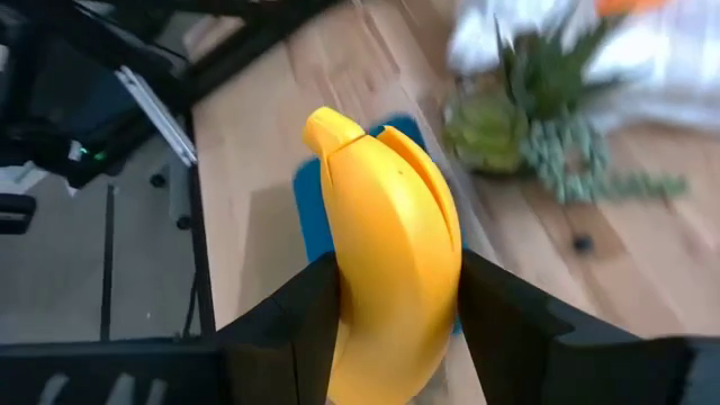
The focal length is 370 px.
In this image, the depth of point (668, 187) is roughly 0.265 m.
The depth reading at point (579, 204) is 0.295 m.
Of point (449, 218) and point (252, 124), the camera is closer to point (449, 218).
